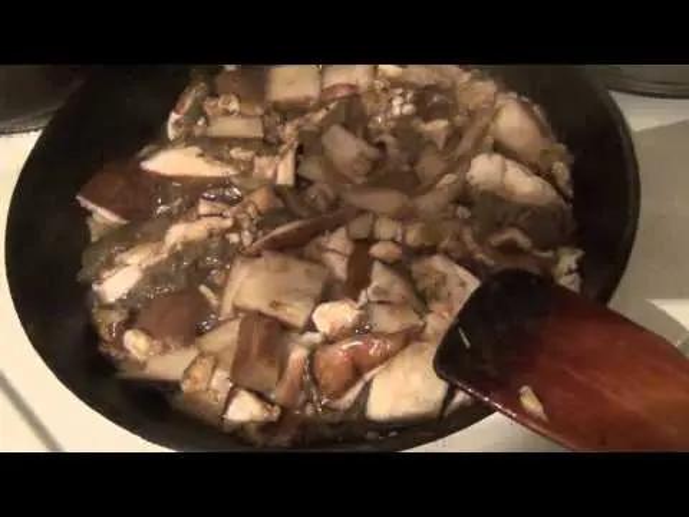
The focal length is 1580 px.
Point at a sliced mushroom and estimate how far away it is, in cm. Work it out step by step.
Position in the image: (299, 233)
Endpoints: (244, 252), (350, 213)
Span in the image = √((350 - 244)² + (252 - 213)²) = 113 px
Actual span ≈ 5.0 cm
Depth = focal length × actual span / span in the image = 1580 × 5.0 / 113 = 69.9 cm
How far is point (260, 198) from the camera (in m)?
0.710
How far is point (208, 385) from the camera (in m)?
0.664
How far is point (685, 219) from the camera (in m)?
0.677
